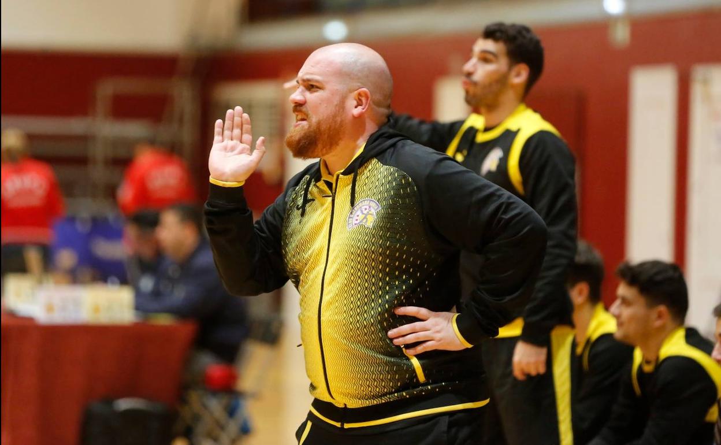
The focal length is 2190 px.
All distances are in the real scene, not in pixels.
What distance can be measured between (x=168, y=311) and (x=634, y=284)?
5358 mm

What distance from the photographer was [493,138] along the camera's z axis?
8.15 m

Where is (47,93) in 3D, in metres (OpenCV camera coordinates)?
(-4.10, -1.68, 28.66)

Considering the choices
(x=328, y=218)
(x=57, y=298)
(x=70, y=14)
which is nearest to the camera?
(x=328, y=218)

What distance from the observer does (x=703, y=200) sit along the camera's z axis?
55.9ft

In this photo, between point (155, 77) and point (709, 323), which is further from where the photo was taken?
point (155, 77)

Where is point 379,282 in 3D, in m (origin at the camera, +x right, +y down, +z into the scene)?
(0.05, 0.16, 5.90)

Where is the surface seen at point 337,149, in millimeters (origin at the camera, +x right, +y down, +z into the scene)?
(-64, -205, 6184)

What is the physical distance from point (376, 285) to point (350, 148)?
49cm

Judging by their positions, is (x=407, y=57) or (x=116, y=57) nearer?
(x=407, y=57)

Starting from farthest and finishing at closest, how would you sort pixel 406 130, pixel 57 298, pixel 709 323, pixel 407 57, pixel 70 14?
pixel 70 14 > pixel 407 57 > pixel 709 323 > pixel 57 298 > pixel 406 130

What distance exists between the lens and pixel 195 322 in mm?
13289

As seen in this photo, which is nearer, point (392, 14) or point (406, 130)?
point (406, 130)

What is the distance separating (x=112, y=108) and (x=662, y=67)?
12.9 meters

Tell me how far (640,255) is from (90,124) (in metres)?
11.5

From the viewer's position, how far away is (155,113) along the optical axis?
2987cm

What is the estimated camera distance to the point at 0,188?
62.6 ft

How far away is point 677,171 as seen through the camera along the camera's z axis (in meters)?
17.5

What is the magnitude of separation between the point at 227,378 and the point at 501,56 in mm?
4787

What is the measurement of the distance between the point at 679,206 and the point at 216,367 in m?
5.88

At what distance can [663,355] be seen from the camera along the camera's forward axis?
793 centimetres

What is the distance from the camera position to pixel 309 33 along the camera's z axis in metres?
25.9

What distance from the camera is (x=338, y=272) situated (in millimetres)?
5957
